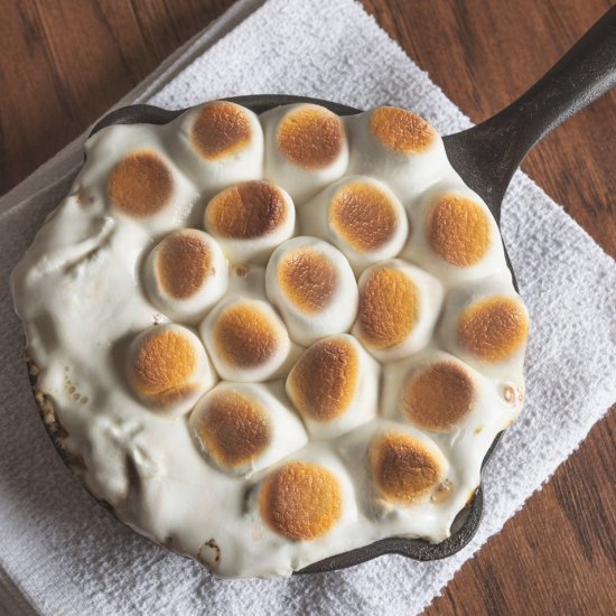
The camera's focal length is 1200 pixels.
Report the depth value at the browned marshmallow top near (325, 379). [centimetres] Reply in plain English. The browned marshmallow top near (325, 379) appears at a camera distance of 44.1 centimetres.
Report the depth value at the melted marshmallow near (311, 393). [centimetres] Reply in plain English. The melted marshmallow near (311, 393) appears at a camera distance of 44.2 centimetres.
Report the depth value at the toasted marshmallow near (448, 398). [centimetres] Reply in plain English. The toasted marshmallow near (448, 398) appears at a camera distance of 44.7 centimetres.
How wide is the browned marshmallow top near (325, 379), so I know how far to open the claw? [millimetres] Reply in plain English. To grasp the browned marshmallow top near (325, 379), the gripper must open about 24 millimetres.
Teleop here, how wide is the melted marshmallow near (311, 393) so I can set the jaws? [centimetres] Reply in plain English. The melted marshmallow near (311, 393) is approximately 19.5 centimetres in width.
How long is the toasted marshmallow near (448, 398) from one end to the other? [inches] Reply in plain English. Measured along its longest side, the toasted marshmallow near (448, 398) is about 2.0 inches.
